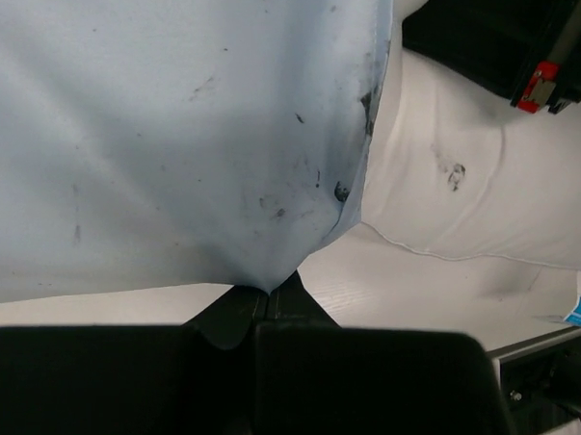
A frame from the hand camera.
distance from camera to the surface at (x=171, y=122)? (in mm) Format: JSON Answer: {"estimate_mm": 154}
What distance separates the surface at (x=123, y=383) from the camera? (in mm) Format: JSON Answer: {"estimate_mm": 29}
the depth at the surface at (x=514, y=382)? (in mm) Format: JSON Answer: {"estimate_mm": 445}
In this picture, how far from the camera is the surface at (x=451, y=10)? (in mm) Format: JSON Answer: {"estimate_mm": 180}
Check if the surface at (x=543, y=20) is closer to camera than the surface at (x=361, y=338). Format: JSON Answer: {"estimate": false}
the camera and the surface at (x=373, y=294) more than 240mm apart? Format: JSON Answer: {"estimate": true}
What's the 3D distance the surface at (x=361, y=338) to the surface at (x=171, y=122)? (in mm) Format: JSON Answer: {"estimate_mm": 143}
